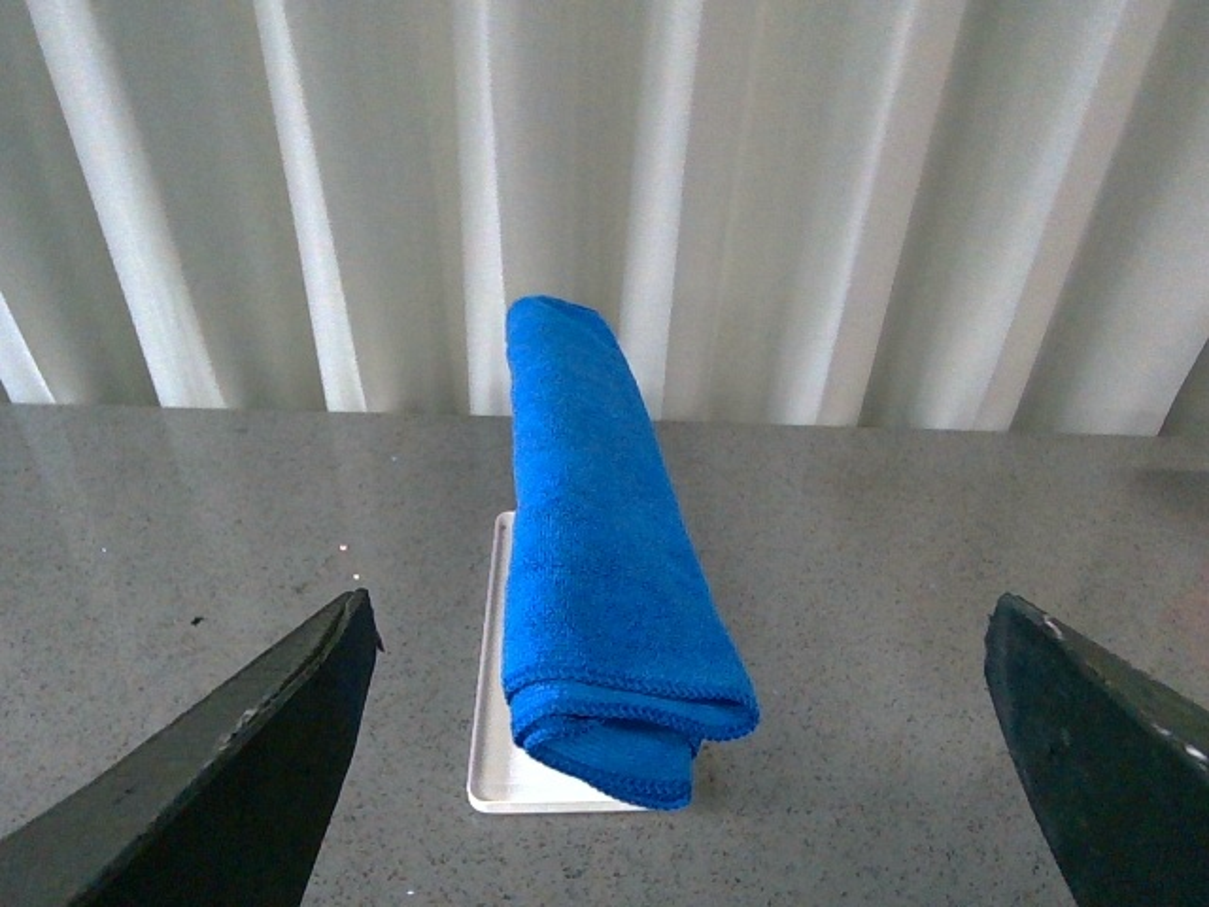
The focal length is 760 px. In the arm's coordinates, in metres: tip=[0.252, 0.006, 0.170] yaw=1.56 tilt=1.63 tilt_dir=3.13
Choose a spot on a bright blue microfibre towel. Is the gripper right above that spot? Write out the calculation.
Bright blue microfibre towel: pixel (624, 669)
Spot straight below the gripper: below the picture
Gap right in the picture ~ 0.004 m
Gap up in the picture ~ 0.133 m
Picture right, in the arm's axes = (cos(yaw), sin(yaw)) = (cos(1.56), sin(1.56)) = (0.011, 1.000)
Picture up, in the arm's axes = (-sin(yaw), cos(yaw)) = (-1.000, 0.011)
Move = gap right * picture right + gap up * picture up = 0.004 * (0.011, 1.000) + 0.133 * (-1.000, 0.011) = (-0.133, 0.005) m
Goal = tip + move = (0.252, 0.006) + (-0.133, 0.005) = (0.119, 0.011) m
Length of the move = sqrt((-0.133)**2 + 0.005**2) = 0.133 m
Lined up (within 0.02 m)? 0.133 >= 0.02, so no
